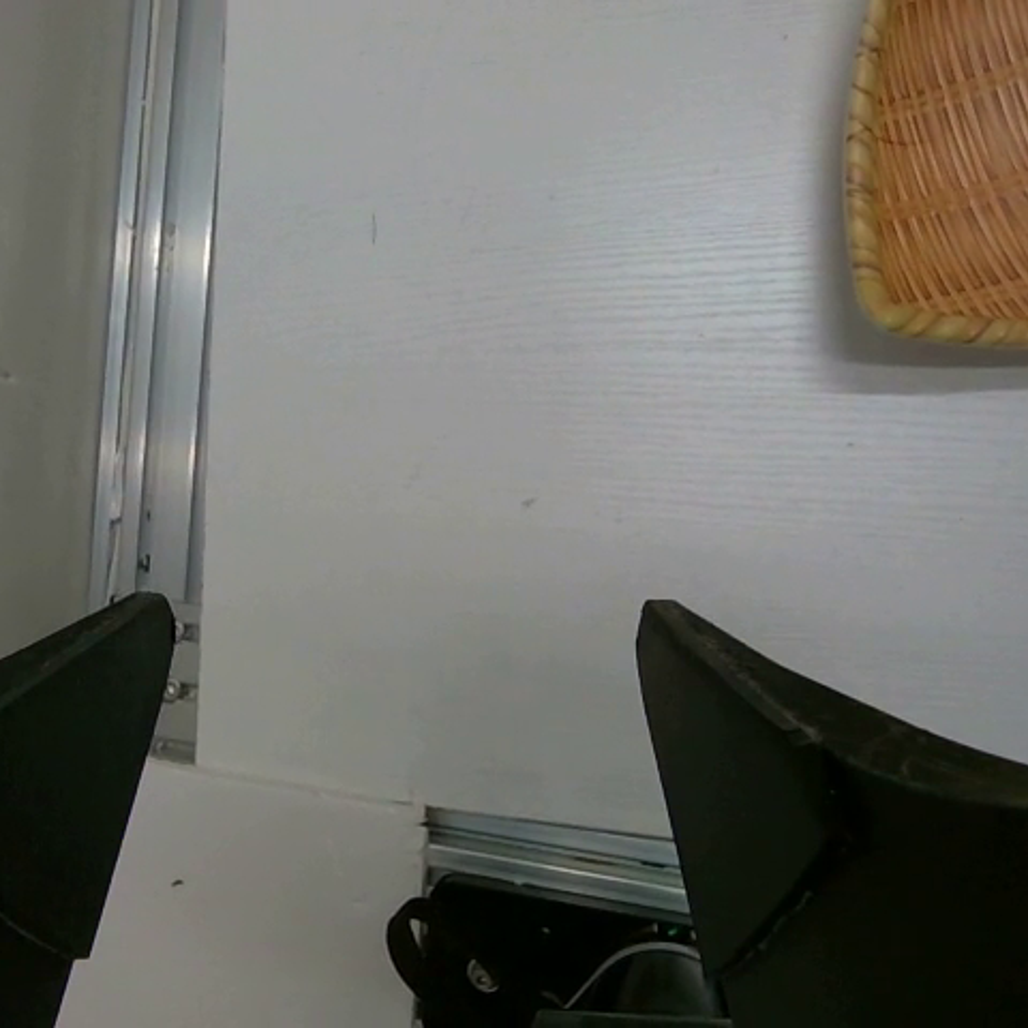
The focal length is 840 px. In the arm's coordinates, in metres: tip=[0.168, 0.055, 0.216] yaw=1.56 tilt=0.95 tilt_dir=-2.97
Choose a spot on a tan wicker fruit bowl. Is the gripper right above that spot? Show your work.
Tan wicker fruit bowl: pixel (990, 106)
Where the gripper would land: (545, 585)
Error right in the image ≈ 0.161 m
Error up in the image ≈ 0.169 m
Image right, in the arm's axes = (cos(yaw), sin(yaw)) = (cos(1.56), sin(1.56)) = (0.011, 1.000)
Image up, in the arm's axes = (-sin(yaw), cos(yaw)) = (-1.000, 0.011)
Move = error right × image right + error up × image up = 0.161 × (0.011, 1.000) + 0.169 × (-1.000, 0.011) = (-0.167, 0.163) m
New position = tip + move = (0.168, 0.055) + (-0.167, 0.163) = (0.001, 0.218) m
Distance to move = √((-0.167)² + 0.163²) = 0.233 m
Lined up (within 0.02 m)? 0.233 ≥ 0.02, so no
